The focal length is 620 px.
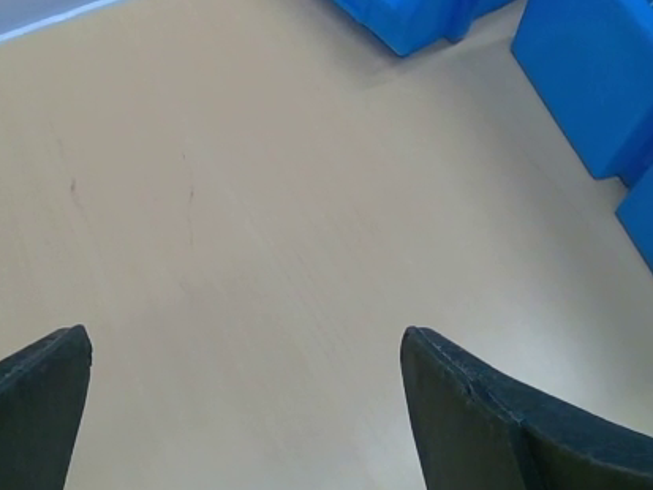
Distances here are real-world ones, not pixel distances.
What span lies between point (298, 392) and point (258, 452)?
1.54 inches

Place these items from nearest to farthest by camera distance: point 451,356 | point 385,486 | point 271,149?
point 451,356, point 385,486, point 271,149

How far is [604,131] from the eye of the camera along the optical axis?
401 millimetres

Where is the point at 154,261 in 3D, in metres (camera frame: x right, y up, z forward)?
(-0.106, -0.010, 0.374)

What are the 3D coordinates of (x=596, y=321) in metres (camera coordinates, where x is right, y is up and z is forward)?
(0.157, -0.045, 0.373)

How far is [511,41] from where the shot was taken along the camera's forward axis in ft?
1.595

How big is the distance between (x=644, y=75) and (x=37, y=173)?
372 millimetres

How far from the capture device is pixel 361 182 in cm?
41.3

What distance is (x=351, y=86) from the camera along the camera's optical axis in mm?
455

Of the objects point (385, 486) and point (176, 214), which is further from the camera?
point (176, 214)

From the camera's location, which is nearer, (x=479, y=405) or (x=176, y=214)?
(x=479, y=405)

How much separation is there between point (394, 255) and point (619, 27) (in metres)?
0.176

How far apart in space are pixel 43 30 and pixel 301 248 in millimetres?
279

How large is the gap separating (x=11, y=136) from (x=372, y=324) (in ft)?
0.918

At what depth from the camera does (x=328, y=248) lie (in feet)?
1.268

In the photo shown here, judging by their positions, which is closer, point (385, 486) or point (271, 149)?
point (385, 486)

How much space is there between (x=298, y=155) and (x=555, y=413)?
34.2cm

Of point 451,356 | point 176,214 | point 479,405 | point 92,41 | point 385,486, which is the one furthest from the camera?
point 92,41

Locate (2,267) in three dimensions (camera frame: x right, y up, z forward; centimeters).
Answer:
(-20.0, -1.4, 36.5)

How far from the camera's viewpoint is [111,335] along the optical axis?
34.8cm

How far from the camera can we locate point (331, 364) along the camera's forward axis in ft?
1.144

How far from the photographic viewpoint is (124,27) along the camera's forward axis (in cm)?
47.4

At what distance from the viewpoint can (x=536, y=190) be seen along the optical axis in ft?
1.374
